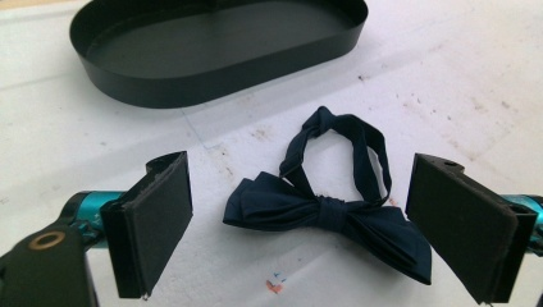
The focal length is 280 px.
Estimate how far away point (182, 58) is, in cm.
26.9
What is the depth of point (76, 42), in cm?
23.2
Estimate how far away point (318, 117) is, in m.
0.223
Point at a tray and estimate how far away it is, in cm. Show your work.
Position in the image: (172, 54)
Edge pixels: (78, 54), (343, 54)
Size in pixels = 343 - 78 = 265 px
Physical size ~ 25.3 cm
Depth = focal length * physical size / size in pixels = 280 * 25.3 / 265 = 26.7 cm
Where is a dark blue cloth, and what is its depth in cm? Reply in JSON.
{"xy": [272, 205], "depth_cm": 15.6}
